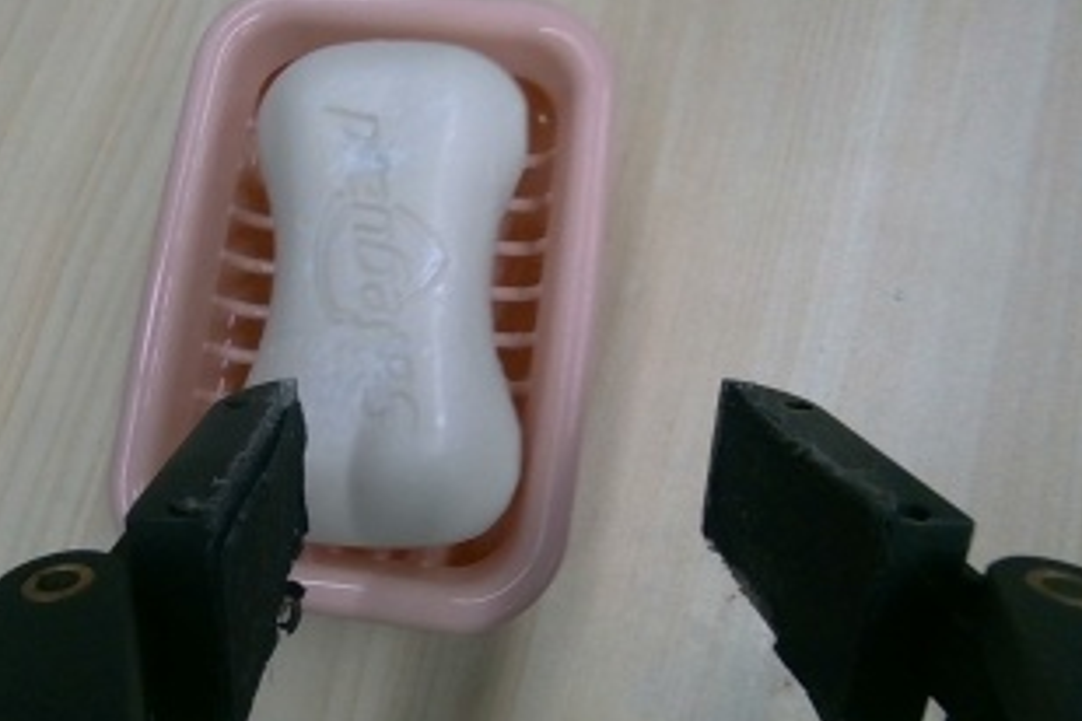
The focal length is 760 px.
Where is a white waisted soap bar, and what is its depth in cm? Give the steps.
Pixel: (393, 124)
Opposite edges: (383, 544), (389, 44)
Apparent span = √((389 - 383)² + (544 - 44)²) = 500 px
True span ≈ 8.9 cm
Depth = focal length · true span / apparent span = 760 · 8.9 / 500 = 13.5 cm
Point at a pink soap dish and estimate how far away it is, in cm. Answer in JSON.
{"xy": [460, 589], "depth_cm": 13.4}
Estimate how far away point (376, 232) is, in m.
0.127
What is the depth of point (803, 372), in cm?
16.7
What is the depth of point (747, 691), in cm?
15.7
